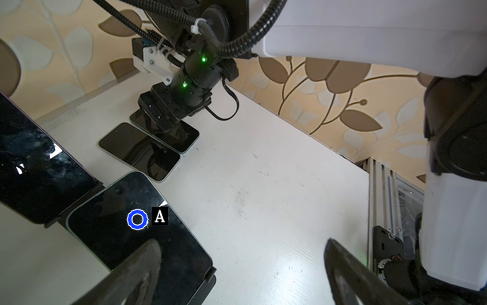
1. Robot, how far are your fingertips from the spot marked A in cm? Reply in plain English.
Measured from the fingertips, the spot marked A is 13.4cm away.
